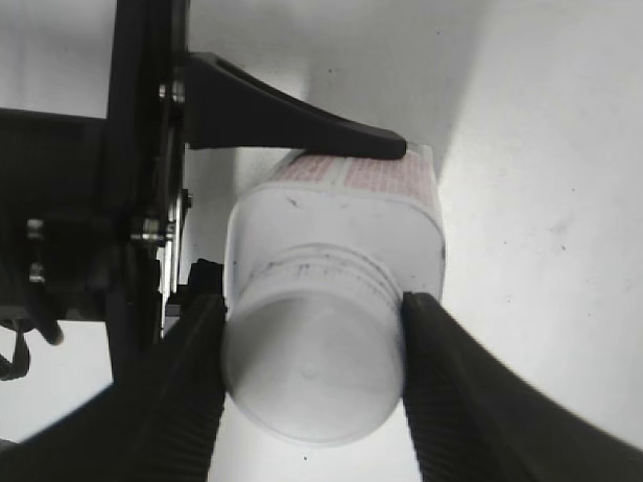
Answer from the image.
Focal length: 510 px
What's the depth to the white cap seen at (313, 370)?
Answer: 0.10 m
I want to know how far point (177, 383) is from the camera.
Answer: 0.08 m
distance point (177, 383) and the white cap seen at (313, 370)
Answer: 0.03 m
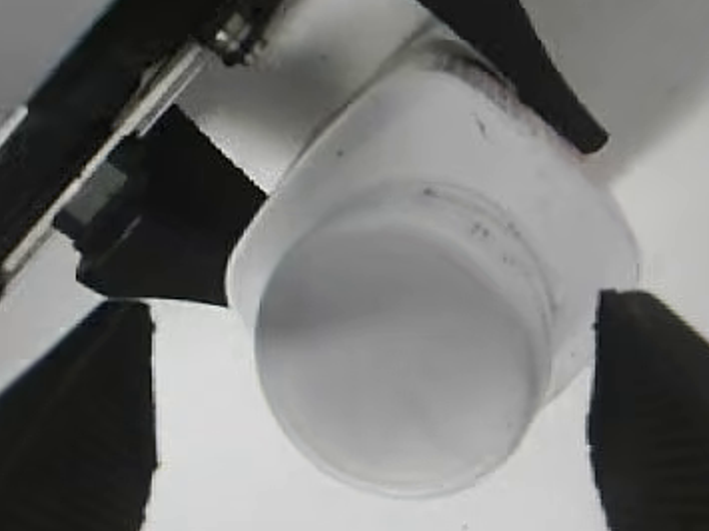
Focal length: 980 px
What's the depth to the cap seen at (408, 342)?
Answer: 0.13 m
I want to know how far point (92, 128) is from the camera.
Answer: 0.17 m
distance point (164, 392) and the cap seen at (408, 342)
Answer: 0.17 m
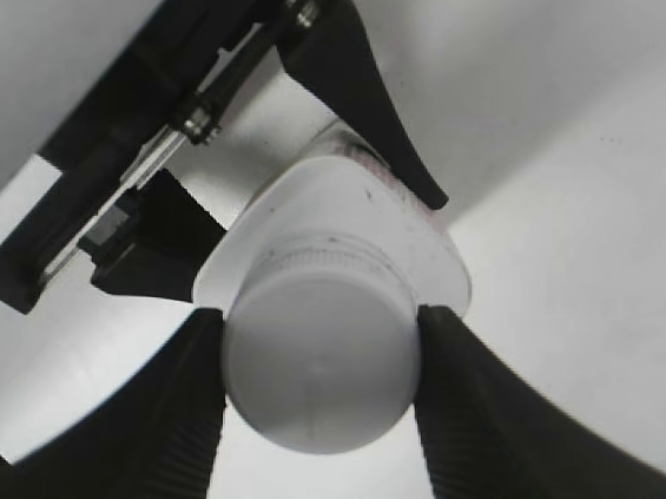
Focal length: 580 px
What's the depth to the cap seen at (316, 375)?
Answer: 0.11 m
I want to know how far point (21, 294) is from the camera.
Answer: 0.17 m
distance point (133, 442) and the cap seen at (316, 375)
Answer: 0.04 m
